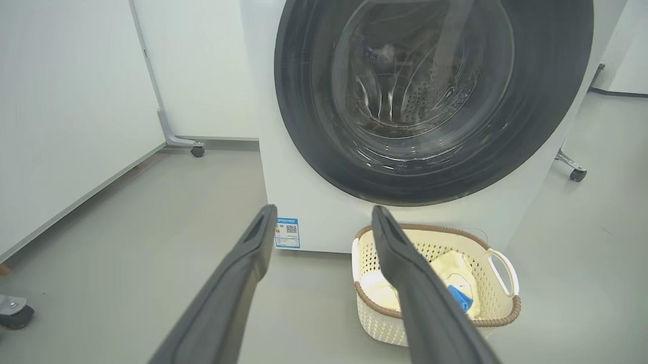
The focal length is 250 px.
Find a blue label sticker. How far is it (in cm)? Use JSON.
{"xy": [286, 231], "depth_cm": 63.2}
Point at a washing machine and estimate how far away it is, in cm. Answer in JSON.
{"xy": [419, 92], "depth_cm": 48.2}
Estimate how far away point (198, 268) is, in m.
0.650
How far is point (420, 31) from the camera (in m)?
0.414
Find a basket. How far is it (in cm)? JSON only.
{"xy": [435, 240], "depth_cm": 58.4}
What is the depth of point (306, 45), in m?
0.391
